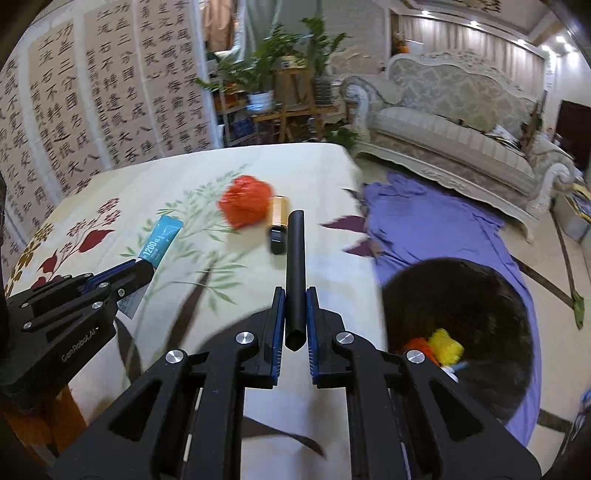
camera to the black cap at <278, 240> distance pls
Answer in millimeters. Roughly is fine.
213 millimetres
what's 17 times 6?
It's 102
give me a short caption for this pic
Gripper over a floral tablecloth at home
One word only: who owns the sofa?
Unknown
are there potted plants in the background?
Yes, there are.
